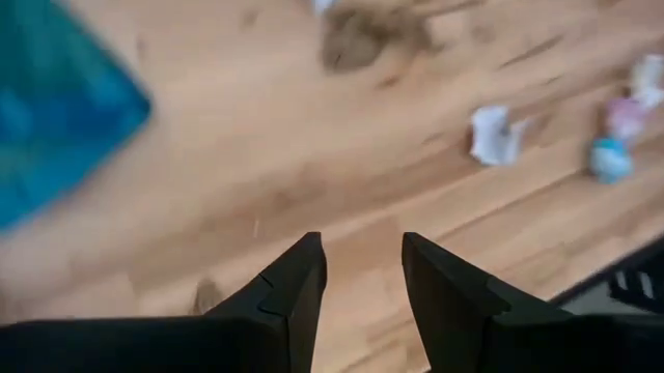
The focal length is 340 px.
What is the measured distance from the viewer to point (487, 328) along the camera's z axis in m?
0.06

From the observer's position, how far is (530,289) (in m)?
0.42

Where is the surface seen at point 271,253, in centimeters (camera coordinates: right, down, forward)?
(-6.1, 6.1, 32.4)

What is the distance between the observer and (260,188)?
1.038ft

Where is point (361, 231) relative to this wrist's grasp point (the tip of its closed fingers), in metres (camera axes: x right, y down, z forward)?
(0.018, 0.024, 0.240)

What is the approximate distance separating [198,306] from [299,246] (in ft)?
0.86

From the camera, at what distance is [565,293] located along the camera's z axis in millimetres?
443

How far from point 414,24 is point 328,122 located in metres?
0.14

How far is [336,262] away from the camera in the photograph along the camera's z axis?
0.34 meters

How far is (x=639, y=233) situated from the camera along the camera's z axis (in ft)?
1.56

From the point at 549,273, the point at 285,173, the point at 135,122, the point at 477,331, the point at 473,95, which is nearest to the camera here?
the point at 477,331

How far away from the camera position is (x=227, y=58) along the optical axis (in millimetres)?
298

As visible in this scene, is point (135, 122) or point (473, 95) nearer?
point (135, 122)

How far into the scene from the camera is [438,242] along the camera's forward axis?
37.8cm

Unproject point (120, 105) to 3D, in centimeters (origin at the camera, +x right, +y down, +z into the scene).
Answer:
(-16.3, -6.5, 25.4)

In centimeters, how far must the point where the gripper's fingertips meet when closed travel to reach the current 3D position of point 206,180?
23.2

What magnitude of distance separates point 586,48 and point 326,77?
344mm

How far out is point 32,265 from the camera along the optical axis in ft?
0.88

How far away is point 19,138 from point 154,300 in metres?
0.16

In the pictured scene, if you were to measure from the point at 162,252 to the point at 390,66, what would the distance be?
282 millimetres

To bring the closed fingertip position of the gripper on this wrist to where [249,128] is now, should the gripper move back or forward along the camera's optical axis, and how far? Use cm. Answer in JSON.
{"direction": "forward", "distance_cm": 20.0}

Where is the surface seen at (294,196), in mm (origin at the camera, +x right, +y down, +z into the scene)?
(-39, 6, 326)

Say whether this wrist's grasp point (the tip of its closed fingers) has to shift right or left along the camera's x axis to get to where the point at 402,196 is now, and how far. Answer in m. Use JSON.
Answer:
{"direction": "right", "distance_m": 0.062}

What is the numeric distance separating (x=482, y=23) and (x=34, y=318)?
1.680 ft

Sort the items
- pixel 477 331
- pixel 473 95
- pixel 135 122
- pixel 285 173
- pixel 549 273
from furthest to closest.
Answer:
1. pixel 549 273
2. pixel 473 95
3. pixel 285 173
4. pixel 135 122
5. pixel 477 331

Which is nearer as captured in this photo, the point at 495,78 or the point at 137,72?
the point at 137,72

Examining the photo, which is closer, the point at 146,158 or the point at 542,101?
the point at 146,158
